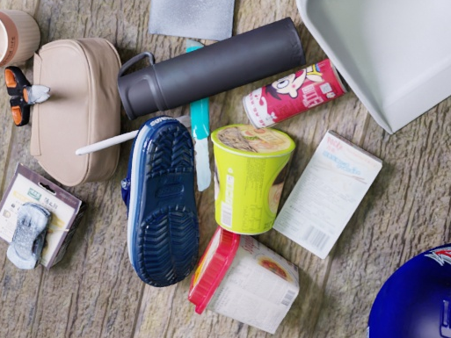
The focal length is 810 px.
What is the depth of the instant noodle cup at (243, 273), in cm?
108.9
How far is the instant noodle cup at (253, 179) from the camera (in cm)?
107.8
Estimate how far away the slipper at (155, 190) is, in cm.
110.5
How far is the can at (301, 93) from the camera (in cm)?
107.1
